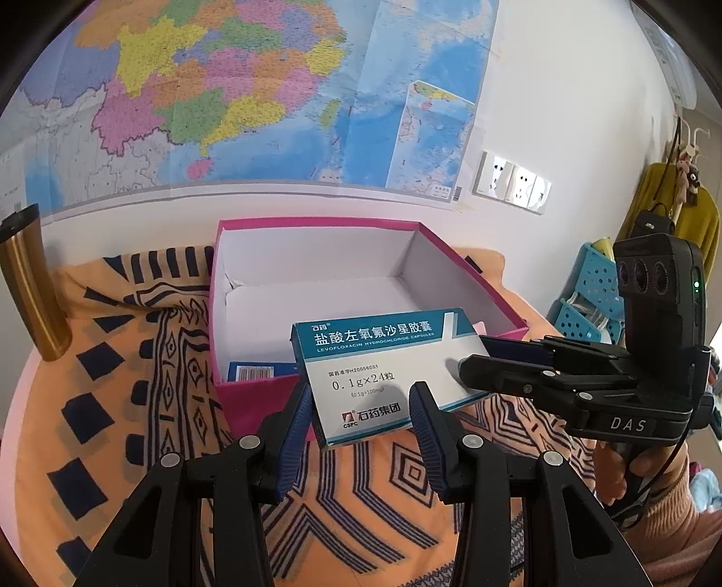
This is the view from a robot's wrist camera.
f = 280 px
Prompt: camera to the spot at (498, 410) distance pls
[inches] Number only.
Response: 11.4

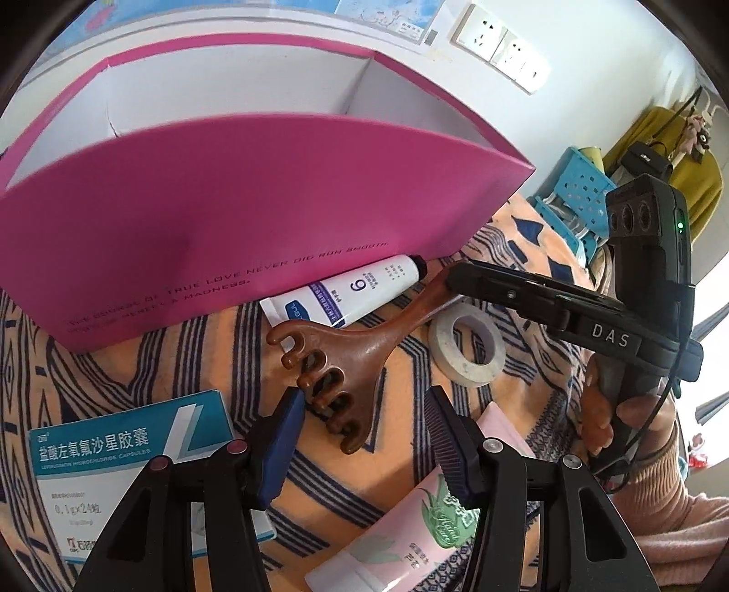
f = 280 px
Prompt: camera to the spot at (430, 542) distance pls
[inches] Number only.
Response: 3.4

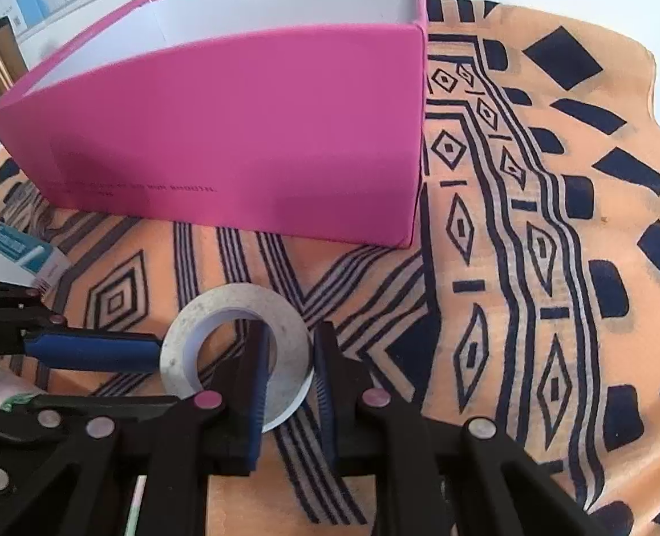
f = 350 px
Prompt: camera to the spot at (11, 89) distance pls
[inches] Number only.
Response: 6.2

